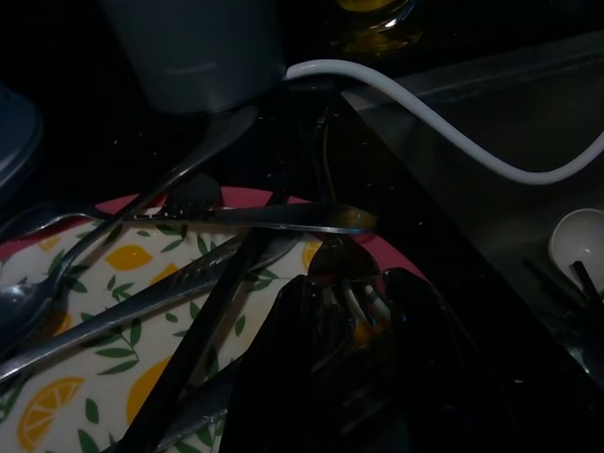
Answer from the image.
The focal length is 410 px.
[request] Is it the case that the red-rimmed plate near (89, 390) is closer to the camera than the spot at pixel (302, 307)? Return a boolean.
[reply] False
[request] What is the distance between the camera and the spot at pixel (360, 296)?
[reply] 116 mm.
[request] Straight-line distance, the spot at pixel (334, 323) to the red-rimmed plate near (89, 390)?
[reply] 77 mm.
[request] How far does the camera sit from the fork near (338, 262)?
[reply] 131 mm.
[request] I want to know how far the fork near (338, 262) is from the grey container near (196, 42).
[reply] 183 mm.
[request] between the grey container near (196, 42) and the spot at pixel (146, 382) which is further from camera
[reply] The grey container near (196, 42).
[request] Less than 150 mm from the camera: is that where the spot at pixel (334, 323) is? Return a boolean.
[reply] True
[request] How far off is the spot at pixel (62, 428) from whoever took this picture?
[reply] 114 mm.
